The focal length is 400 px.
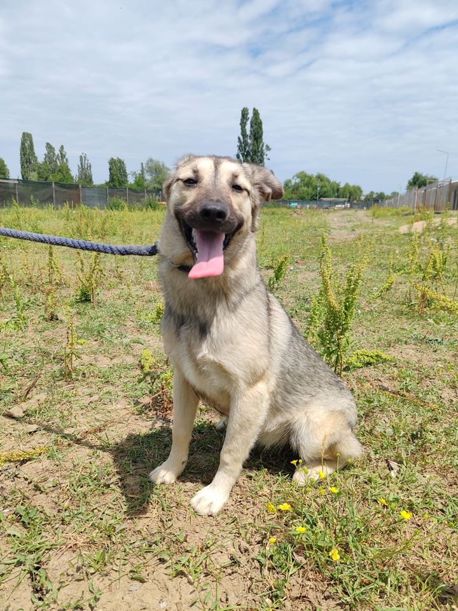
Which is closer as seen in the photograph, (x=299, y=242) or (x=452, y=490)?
(x=452, y=490)

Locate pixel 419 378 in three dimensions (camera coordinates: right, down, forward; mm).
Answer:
(1786, 683, 3703)

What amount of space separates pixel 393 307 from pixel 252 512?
4.36 metres

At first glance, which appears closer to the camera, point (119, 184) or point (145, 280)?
point (145, 280)

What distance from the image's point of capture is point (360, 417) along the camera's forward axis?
10.3 ft

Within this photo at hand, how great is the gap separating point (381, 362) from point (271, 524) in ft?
7.85

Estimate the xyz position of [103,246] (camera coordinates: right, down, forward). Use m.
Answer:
(-0.92, -0.43, 2.89)

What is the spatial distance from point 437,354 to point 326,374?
85.4 inches

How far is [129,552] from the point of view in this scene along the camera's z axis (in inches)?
76.6

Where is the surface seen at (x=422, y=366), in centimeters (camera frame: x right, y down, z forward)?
(193, 61, 393)

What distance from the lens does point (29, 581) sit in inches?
70.4

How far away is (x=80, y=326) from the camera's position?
470 centimetres

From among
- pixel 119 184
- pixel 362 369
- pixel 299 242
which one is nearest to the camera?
pixel 362 369

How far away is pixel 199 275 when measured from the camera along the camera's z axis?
6.59 ft

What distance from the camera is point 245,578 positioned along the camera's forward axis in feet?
6.09

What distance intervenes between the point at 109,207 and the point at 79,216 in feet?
39.2

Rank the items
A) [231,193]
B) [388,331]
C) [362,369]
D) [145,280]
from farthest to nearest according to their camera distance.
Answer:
[145,280]
[388,331]
[362,369]
[231,193]

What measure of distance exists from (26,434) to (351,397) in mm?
2307

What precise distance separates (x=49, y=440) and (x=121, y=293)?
3.56m

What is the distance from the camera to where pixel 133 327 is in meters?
4.87

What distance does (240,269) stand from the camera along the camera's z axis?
90.9 inches

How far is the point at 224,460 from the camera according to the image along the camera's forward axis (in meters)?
2.29
